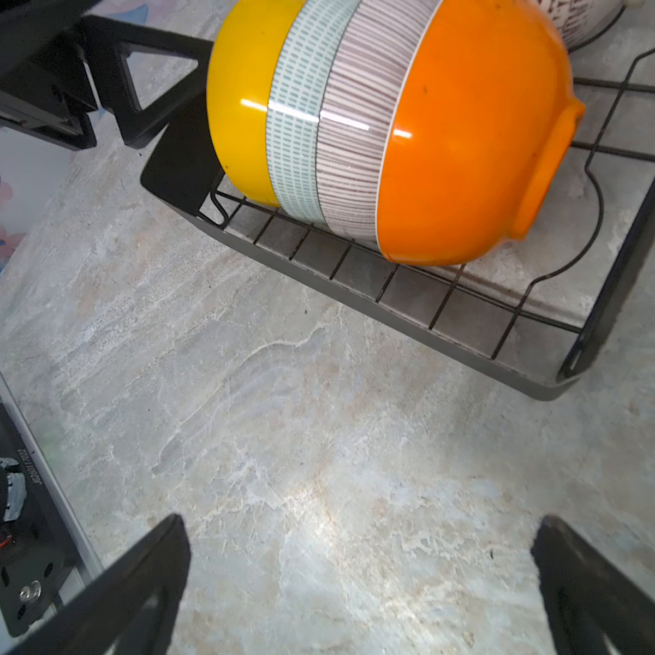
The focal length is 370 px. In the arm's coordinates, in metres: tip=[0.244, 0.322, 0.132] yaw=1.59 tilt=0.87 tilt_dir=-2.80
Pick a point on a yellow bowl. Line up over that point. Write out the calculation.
Yellow bowl: at (255, 28)
Going straight down, the gripper lands at: (445, 501)
Error right in the picture ~ -0.049 m
Error up in the picture ~ 0.189 m
Picture right, in the arm's axes = (cos(yaw), sin(yaw)) = (cos(1.59), sin(1.59)) = (-0.019, 1.000)
Picture up, in the arm's axes = (-sin(yaw), cos(yaw)) = (-1.000, -0.019)
Move = error right * picture right + error up * picture up = -0.049 * (-0.019, 1.000) + 0.189 * (-1.000, -0.019) = (-0.188, -0.053) m
Target = tip + move = (0.244, 0.322) + (-0.188, -0.053) = (0.056, 0.269) m
Distance to move = sqrt((-0.188)**2 + (-0.053)**2) = 0.195 m
Lined up before moving (within 0.02 m)? 0.195 >= 0.02, so no
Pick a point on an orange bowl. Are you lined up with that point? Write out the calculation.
Orange bowl: at (488, 112)
Going straight down, the gripper lands at: (445, 501)
Error right in the picture ~ 0.043 m
Error up in the picture ~ 0.133 m
Picture right, in the arm's axes = (cos(yaw), sin(yaw)) = (cos(1.59), sin(1.59)) = (-0.019, 1.000)
Picture up, in the arm's axes = (-sin(yaw), cos(yaw)) = (-1.000, -0.019)
Move = error right * picture right + error up * picture up = 0.043 * (-0.019, 1.000) + 0.133 * (-1.000, -0.019) = (-0.134, 0.040) m
Target = tip + move = (0.244, 0.322) + (-0.134, 0.040) = (0.110, 0.362) m
Distance to move = sqrt((-0.134)**2 + 0.040**2) = 0.140 m
Lined up (within 0.02 m)? 0.140 >= 0.02, so no
